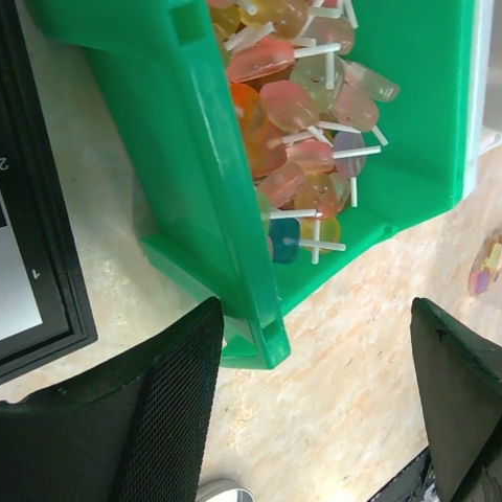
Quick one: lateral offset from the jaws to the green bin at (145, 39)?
left by 3.5 centimetres
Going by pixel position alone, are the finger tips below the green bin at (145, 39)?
yes
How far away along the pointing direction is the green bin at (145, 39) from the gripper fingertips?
about 1.0 centimetres
